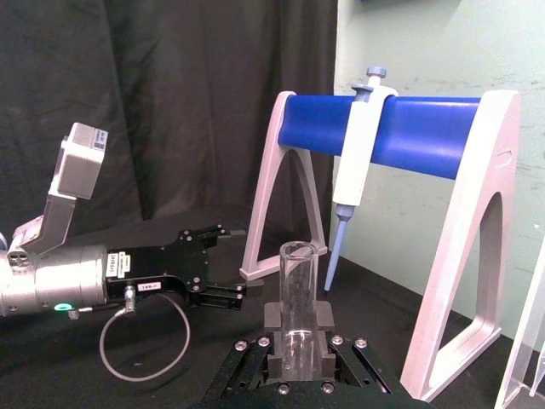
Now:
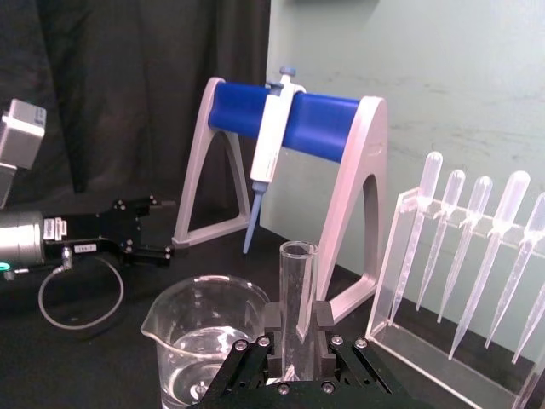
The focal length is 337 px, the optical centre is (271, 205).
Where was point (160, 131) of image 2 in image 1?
[225, 155]
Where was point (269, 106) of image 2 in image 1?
[355, 114]
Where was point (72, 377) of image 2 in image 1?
out of view
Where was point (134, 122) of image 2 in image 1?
[200, 146]
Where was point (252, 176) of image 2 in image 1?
[335, 199]
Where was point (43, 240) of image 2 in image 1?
[105, 278]
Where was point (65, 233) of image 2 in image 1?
[128, 269]
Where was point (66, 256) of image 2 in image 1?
[129, 296]
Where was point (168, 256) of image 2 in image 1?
[239, 296]
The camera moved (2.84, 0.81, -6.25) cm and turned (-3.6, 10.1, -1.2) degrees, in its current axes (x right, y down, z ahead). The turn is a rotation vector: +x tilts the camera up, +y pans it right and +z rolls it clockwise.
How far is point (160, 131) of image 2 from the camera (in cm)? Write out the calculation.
Match in image 1: (225, 155)
Lens distortion: small
With the camera's turn undone = (225, 155) rotated by (3.6, -10.1, 1.2) degrees = (163, 129)
Shift in x = 163 − 160 = 3 px, too small to triangulate
Depth ≈ 83.7 cm
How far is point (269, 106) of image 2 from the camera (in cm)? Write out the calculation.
Match in image 1: (355, 114)
Lens distortion: small
With the camera's turn undone = (355, 114) rotated by (3.6, -10.1, 1.2) degrees = (297, 95)
Shift in x = 297 − 269 = 28 px
Pixels from centre = 297 − 271 = 26 px
Depth = (focal length × move right − pixels from centre × move ahead) ÷ shift = (337 × 2.84 − 26 × (-6.25)) ÷ 28 = (957.08 − (-162.5)) ÷ 28 = 1119.58 ÷ 28 = 40.0 cm
